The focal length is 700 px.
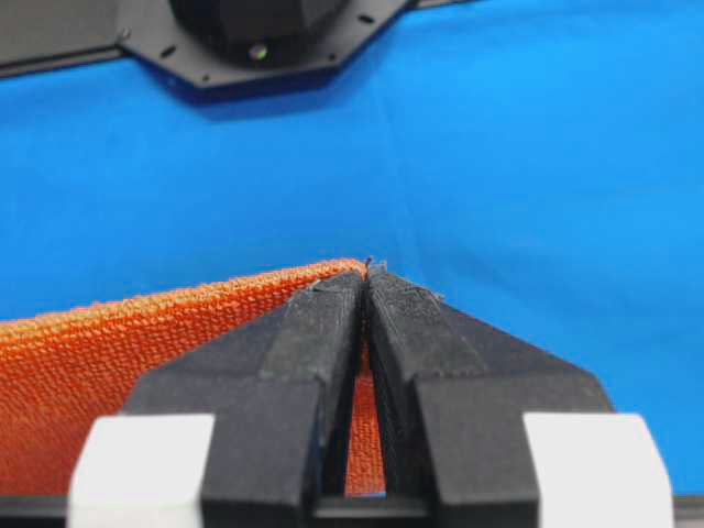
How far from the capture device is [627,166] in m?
0.368

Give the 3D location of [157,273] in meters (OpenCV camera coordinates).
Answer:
(-0.094, 0.007, 0.364)

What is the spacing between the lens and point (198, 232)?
37.5 centimetres

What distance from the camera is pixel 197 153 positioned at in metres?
0.407

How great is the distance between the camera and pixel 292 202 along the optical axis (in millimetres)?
379

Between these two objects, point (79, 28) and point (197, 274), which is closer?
point (197, 274)

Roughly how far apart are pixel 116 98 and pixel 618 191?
11.89 inches

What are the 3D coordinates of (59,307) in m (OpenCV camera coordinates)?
(-0.144, 0.025, 0.359)

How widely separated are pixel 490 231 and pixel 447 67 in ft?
0.402

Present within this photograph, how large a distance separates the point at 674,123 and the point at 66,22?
1.310ft

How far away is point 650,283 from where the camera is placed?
0.329m

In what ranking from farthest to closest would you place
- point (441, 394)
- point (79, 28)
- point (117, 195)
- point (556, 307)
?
point (79, 28) → point (117, 195) → point (556, 307) → point (441, 394)

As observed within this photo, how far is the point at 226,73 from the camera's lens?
0.413m

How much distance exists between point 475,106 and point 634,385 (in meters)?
0.181

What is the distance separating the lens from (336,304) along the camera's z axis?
11.7 cm

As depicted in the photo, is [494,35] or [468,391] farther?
[494,35]

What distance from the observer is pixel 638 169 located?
1.199 feet

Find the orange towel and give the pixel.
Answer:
[98,384]
